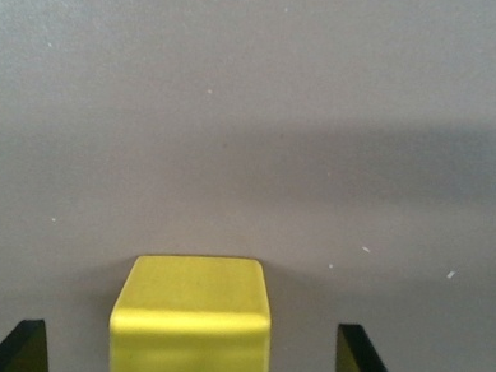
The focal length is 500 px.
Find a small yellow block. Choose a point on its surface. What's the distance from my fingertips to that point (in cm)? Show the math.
Where the fingertips would meet: pixel (196, 335), depth ≈ 16.4 cm
Small yellow block: pixel (190, 371), depth ≈ 15.2 cm
Forward = object depth − fingertip depth = 15.2 − 16.4 = -1.2 cm
Right of the fingertips ≈ -0.1 cm
Down from the fingertips ≈ 0.7 cm
Total distance = √(forward² + right² + down²) = √((-1.2)² + (-0.1)² + 0.7²) = 1.4 cm
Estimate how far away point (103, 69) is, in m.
0.183
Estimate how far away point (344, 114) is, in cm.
18.6
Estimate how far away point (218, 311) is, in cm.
15.5
